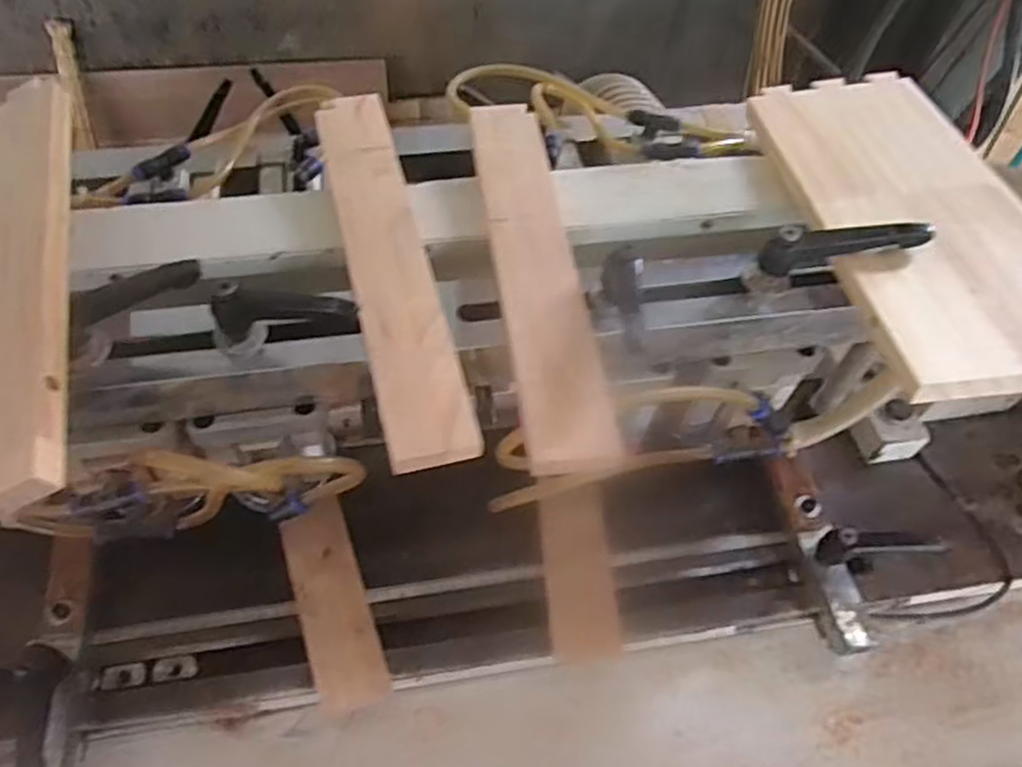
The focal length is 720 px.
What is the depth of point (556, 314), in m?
0.429
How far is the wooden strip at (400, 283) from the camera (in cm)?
44.0
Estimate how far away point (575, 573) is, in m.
0.513
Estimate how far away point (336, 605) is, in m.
0.490
